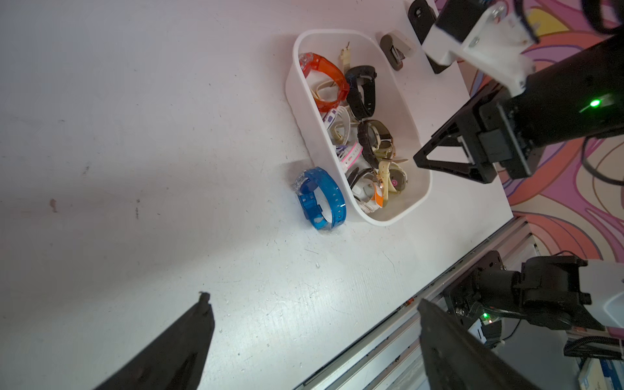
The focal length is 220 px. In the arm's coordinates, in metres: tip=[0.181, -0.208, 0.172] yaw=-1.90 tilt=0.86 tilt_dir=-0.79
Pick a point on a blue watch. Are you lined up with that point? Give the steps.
Blue watch: pixel (315, 179)
Spot straight below the gripper: (242, 282)
Gap right in the picture ≈ 0.063 m
Gap up in the picture ≈ 0.104 m
Picture right, in the arm's axes = (cos(yaw), sin(yaw)) = (cos(-1.90), sin(-1.90)) = (-0.323, -0.946)
Picture up, in the arm's axes = (-sin(yaw), cos(yaw)) = (0.946, -0.323)
Move = gap right · picture right + gap up · picture up = 0.063 · (-0.323, -0.946) + 0.104 · (0.946, -0.323) = (0.078, -0.093) m
Goal = tip + move = (0.181, -0.208) + (0.078, -0.093) = (0.259, -0.301) m
Length of the move = √(0.078² + (-0.093)²) = 0.121 m
Lined up (within 0.02 m)? 0.121 ≥ 0.02, so no
